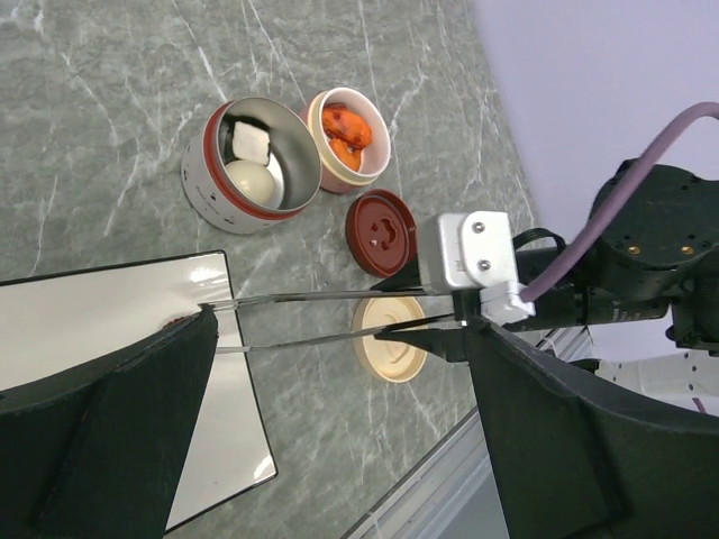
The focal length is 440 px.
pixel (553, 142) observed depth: 35.4in
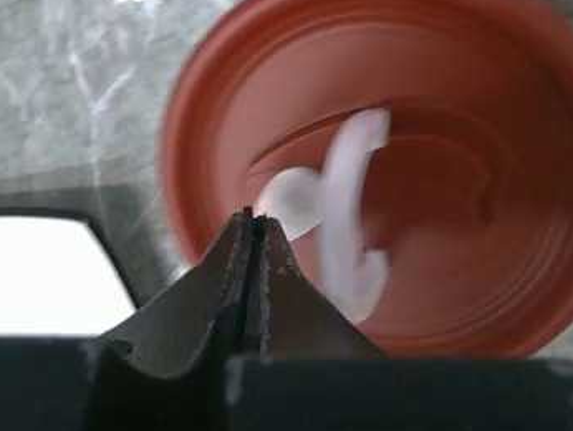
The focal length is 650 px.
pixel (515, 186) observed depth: 5.9in
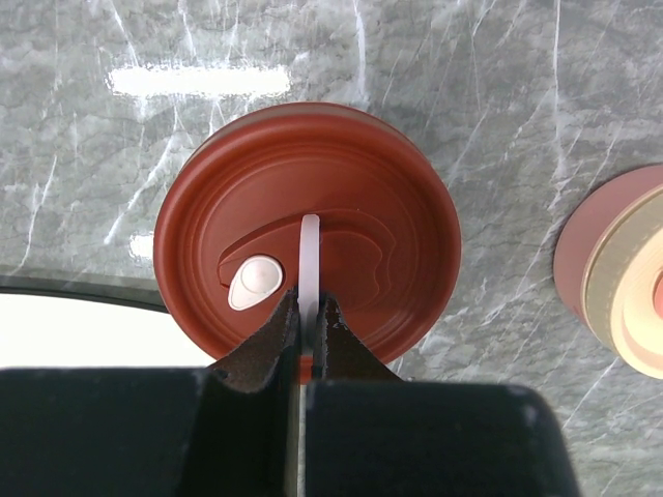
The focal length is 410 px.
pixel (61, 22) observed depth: 8.3in
